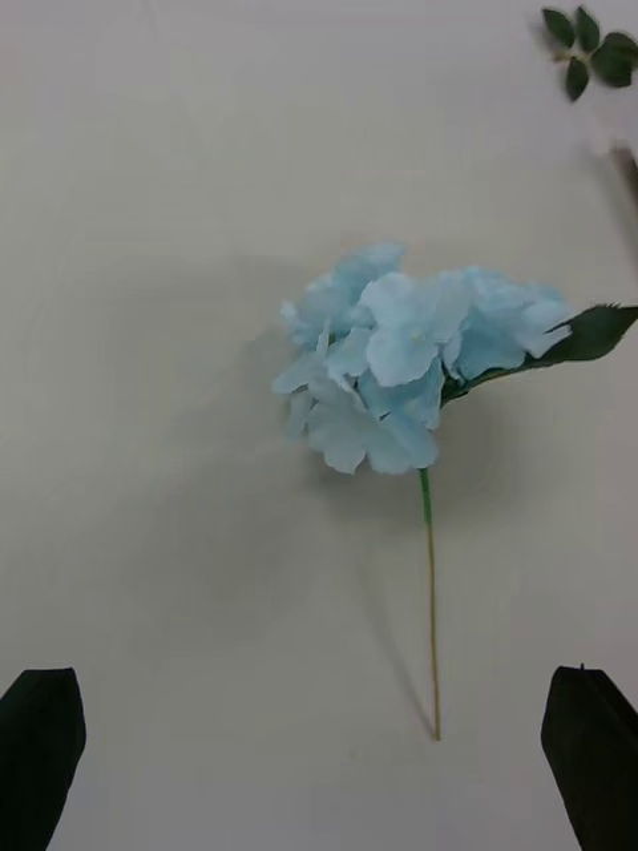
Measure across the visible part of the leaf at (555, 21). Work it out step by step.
True size ≈ 4.2 cm
Edges: (543, 9), (574, 40)
Apparent size = √((574 - 543)² + (40 - 9)²) = 44 px
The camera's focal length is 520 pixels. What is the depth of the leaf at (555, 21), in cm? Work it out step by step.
Depth = focal length × true size / apparent size = 520 × 4.2 / 44 = 49.6 cm
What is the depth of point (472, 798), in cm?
31.5
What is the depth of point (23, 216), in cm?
29.8
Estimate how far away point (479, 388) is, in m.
0.383
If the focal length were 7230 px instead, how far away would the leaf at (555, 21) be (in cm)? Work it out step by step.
Depth = focal length × true size / apparent size = 7230 × 4.2 / 44 = 690.1 cm
